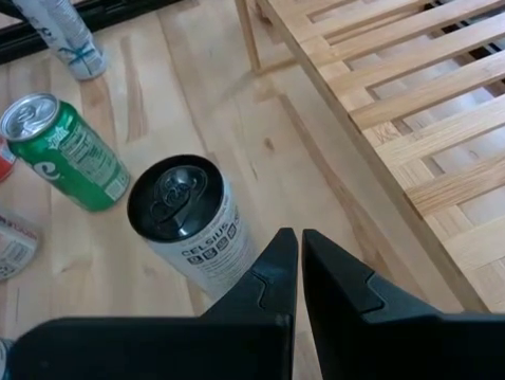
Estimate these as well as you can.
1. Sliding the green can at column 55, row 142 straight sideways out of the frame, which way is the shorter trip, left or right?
left
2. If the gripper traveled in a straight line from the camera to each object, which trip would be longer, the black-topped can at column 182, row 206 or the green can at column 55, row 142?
the green can
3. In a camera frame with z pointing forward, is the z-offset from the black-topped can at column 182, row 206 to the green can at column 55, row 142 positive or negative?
positive
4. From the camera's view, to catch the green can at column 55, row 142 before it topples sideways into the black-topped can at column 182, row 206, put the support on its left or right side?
right
